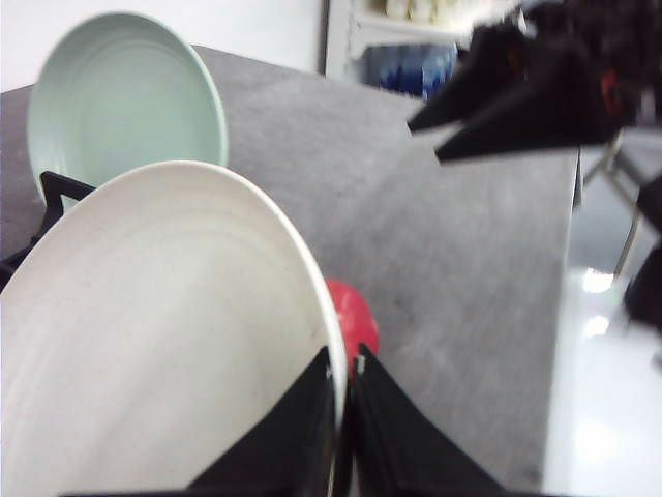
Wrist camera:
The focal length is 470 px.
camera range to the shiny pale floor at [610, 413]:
13 inches
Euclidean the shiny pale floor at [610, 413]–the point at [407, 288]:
7 inches
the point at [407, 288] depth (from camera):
17 inches
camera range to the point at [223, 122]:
14 inches
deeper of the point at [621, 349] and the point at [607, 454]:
The point at [621, 349]
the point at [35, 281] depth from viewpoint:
8 inches
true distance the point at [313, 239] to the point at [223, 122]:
6 inches
